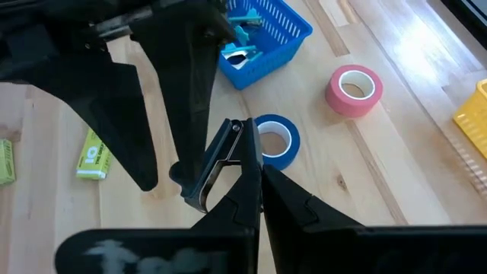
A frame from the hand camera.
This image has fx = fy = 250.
Would taping a card over the right half of the image leave the pink tape roll at <351, 106> mostly uncovered? No.
In image pixel coordinates, with x growing rightward, does the blue tape roll at <271, 122> have a smaller x value than the pink tape roll at <351, 106>? Yes.
